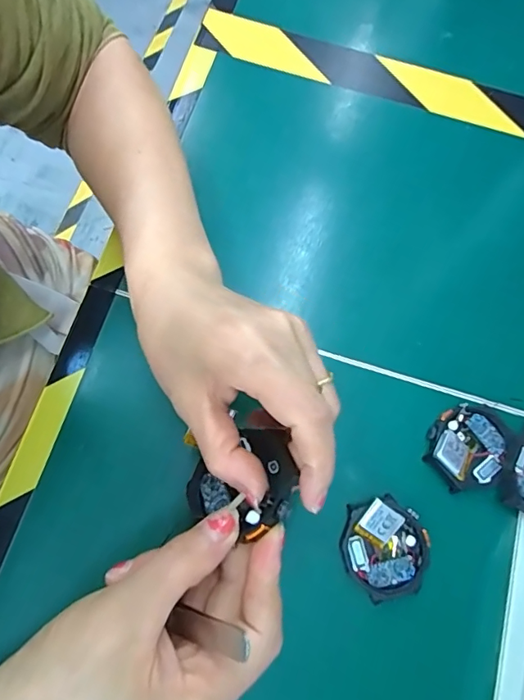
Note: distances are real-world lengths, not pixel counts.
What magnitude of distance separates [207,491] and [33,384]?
27.6 centimetres

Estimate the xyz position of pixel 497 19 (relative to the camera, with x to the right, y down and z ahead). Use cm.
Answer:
(26.3, -37.0, 52.5)

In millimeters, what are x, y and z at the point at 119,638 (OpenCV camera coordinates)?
(-51, 103, 168)

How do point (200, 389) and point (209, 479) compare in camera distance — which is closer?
point (200, 389)

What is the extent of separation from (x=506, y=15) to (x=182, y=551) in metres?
0.652

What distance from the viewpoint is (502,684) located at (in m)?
0.262

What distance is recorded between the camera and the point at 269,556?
0.186m

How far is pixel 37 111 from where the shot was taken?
27.6 centimetres

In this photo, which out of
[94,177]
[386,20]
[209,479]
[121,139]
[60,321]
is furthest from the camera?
[386,20]

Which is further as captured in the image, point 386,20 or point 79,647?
point 386,20

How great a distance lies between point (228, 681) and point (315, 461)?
8.1 centimetres

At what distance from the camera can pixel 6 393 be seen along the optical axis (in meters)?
0.392

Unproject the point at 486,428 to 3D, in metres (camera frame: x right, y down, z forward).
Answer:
(0.140, 0.049, 0.291)

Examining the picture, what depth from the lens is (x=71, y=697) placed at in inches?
6.38

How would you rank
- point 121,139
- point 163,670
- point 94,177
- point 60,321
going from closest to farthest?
point 163,670 → point 121,139 → point 94,177 → point 60,321

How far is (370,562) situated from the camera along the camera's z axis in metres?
0.269

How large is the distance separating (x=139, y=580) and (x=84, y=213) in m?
1.138

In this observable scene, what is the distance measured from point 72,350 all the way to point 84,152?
128 mm

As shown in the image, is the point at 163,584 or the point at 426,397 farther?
the point at 426,397

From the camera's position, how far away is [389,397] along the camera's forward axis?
0.302 meters

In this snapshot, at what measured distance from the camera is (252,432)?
21.4 cm

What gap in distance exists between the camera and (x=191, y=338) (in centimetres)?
19.2

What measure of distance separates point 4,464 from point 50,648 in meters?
0.293
